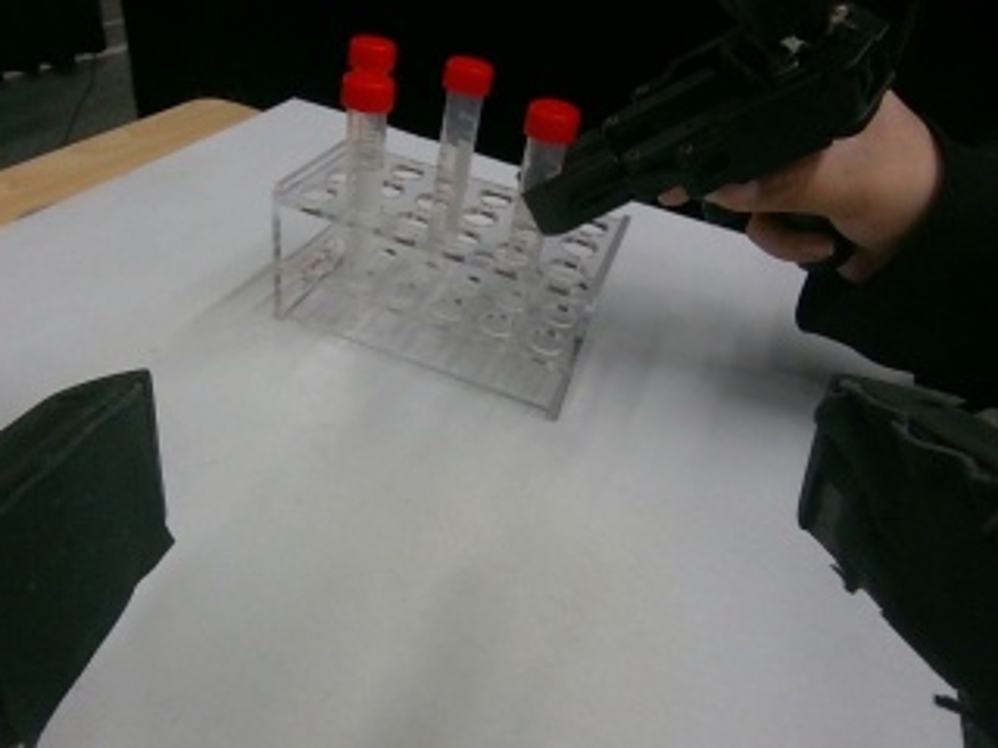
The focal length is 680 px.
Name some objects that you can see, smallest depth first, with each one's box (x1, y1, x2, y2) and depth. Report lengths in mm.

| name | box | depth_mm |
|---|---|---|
| red-capped test tube | [340, 69, 396, 271] | 272 |
| clear plastic tube rack | [271, 143, 627, 421] | 299 |
| red-capped test tube | [427, 56, 493, 259] | 303 |
| red-capped test tube | [346, 34, 396, 75] | 315 |

